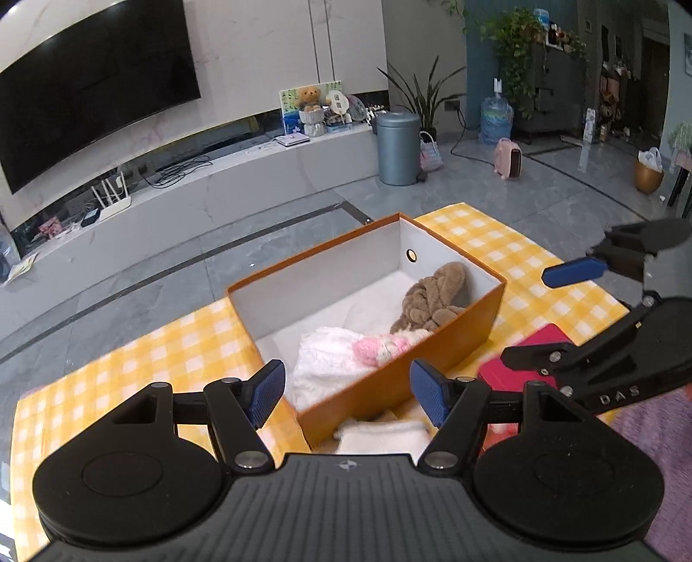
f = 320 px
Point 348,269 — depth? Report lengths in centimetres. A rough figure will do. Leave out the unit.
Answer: 49
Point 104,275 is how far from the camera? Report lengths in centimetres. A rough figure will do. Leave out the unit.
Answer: 136
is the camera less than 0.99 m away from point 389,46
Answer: nope
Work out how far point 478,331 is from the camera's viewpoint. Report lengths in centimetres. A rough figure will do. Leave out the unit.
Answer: 38
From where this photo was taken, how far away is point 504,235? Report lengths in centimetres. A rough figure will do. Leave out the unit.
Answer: 61
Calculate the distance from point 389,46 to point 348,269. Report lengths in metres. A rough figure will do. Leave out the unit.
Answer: 1.83
